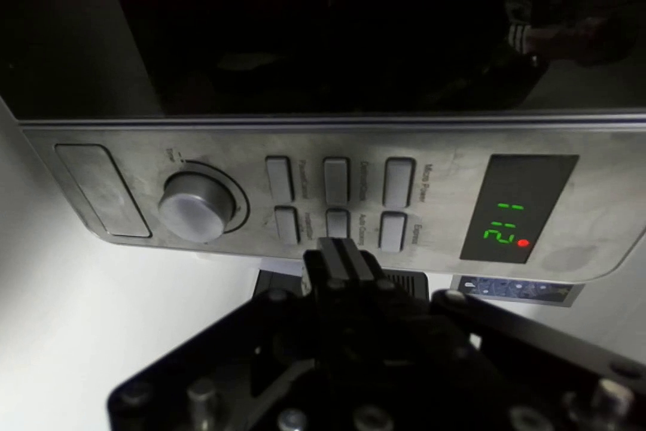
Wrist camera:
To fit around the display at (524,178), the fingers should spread 2.5 cm.
